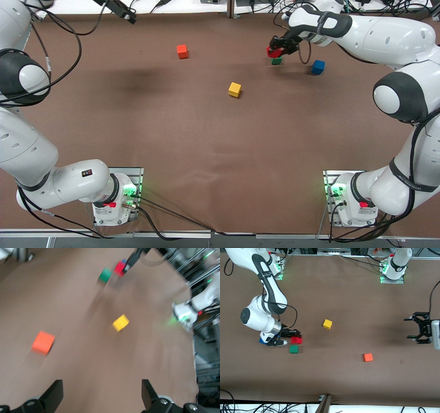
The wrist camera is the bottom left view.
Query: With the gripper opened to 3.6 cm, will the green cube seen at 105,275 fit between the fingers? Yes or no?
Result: No
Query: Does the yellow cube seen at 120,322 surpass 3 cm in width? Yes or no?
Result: Yes
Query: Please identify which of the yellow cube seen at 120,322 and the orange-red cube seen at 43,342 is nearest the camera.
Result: The orange-red cube
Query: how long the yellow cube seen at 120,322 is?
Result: 8.2 cm
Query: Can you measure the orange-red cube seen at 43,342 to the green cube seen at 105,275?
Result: 49.3 cm
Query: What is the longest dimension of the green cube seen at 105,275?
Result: 7.7 cm
